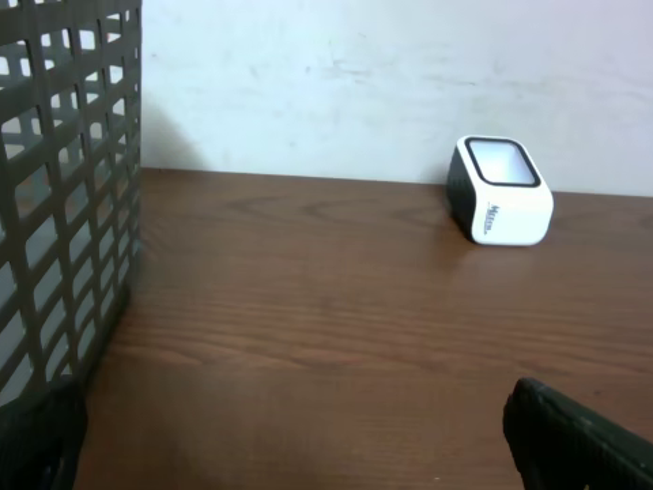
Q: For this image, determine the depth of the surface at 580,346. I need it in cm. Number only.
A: 37.7
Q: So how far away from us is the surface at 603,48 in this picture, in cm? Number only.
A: 56.5
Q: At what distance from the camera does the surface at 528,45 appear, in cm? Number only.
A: 55.2
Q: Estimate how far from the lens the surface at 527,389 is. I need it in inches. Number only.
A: 3.6
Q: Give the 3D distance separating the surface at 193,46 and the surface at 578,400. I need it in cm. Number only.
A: 51.6
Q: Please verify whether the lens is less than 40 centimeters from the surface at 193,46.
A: No.
